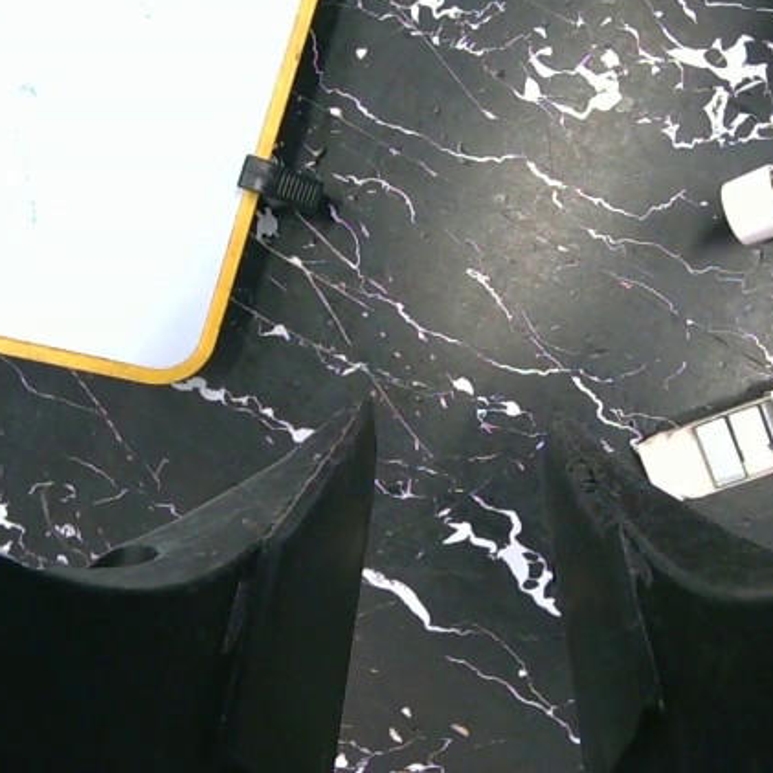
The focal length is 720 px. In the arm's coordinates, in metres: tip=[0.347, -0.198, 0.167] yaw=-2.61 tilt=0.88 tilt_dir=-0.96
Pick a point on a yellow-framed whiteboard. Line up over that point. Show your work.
Yellow-framed whiteboard: at (87, 79)
Where the gripper would land: (494, 383)
Offset right in the picture ≈ -0.139 m
Offset up in the picture ≈ 0.109 m
Picture right, in the arm's axes = (cos(yaw), sin(yaw)) = (cos(-2.61), sin(-2.61)) = (-0.862, -0.507)
Picture up, in the arm's axes = (-sin(yaw), cos(yaw)) = (0.507, -0.862)
Move = offset right × picture right + offset up × picture up = -0.139 × (-0.862, -0.507) + 0.109 × (0.507, -0.862) = (0.175, -0.023) m
Goal = tip + move = (0.347, -0.198) + (0.175, -0.023) = (0.522, -0.221) m
Length of the move = √(0.175² + (-0.023)²) = 0.177 m
Lined up already (within 0.02 m)? 0.177 ≥ 0.02, so no
